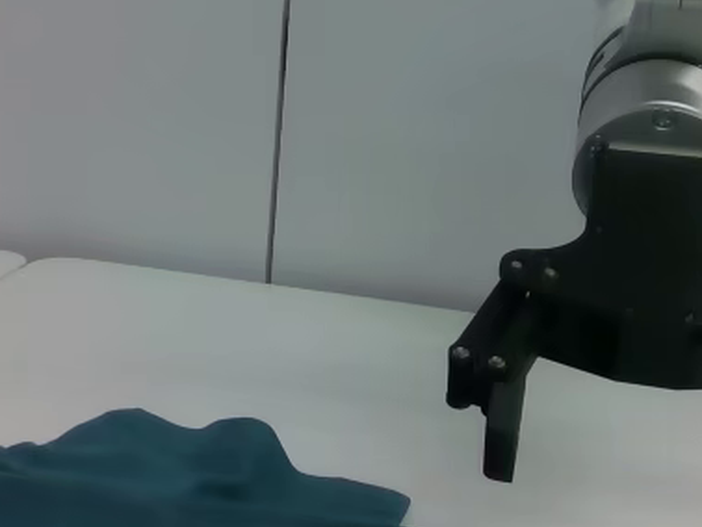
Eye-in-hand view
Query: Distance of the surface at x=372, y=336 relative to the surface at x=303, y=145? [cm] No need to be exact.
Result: 16 cm
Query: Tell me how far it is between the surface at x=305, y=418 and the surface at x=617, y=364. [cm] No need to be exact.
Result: 29 cm
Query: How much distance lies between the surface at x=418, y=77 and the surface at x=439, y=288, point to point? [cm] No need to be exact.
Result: 16 cm
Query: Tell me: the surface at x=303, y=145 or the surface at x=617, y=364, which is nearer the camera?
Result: The surface at x=617, y=364
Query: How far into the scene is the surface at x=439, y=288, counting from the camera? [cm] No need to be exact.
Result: 85 cm
